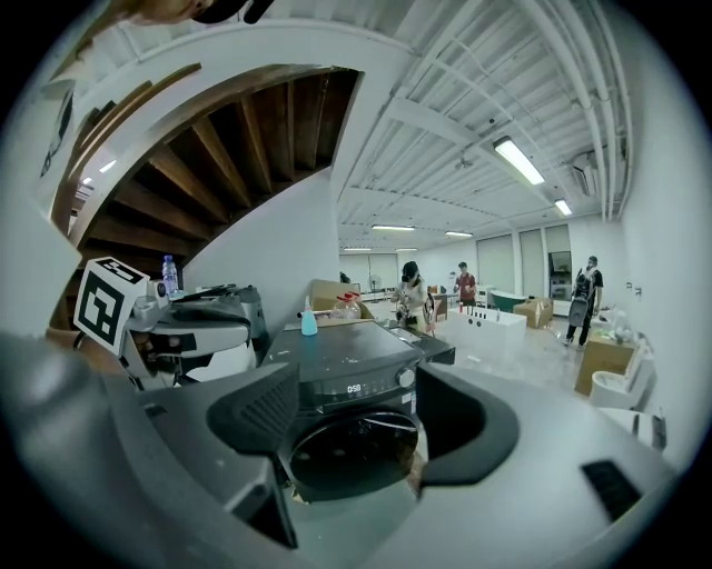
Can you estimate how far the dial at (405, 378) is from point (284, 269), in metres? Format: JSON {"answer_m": 1.64}
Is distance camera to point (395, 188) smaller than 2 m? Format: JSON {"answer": false}
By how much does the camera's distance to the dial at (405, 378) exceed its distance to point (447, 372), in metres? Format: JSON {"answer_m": 0.44}
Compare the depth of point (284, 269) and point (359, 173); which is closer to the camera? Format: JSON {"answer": "point (284, 269)"}
